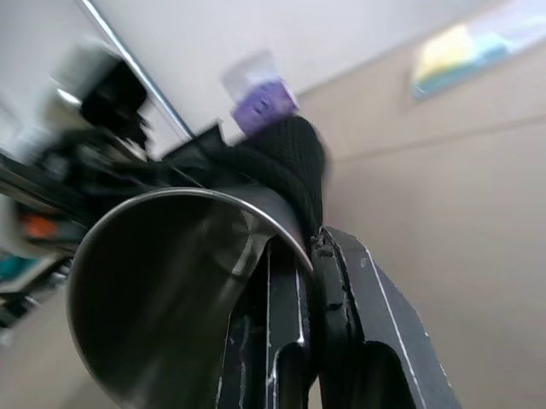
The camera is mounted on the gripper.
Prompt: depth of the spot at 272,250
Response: 76mm

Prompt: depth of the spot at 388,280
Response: 68mm

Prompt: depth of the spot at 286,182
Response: 105mm

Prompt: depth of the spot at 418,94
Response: 294mm

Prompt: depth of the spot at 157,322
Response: 107mm

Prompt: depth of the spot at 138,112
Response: 199mm

